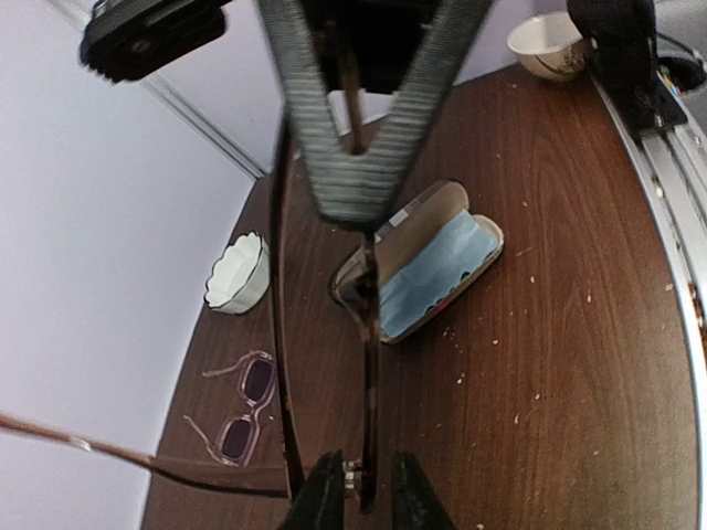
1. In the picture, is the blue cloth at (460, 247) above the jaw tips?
Yes.
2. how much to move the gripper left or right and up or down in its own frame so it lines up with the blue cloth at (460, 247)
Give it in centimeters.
It's 8.9 centimeters right and 3.2 centimeters down.
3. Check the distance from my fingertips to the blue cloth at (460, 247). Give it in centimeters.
About 28.2 centimeters straight-line.
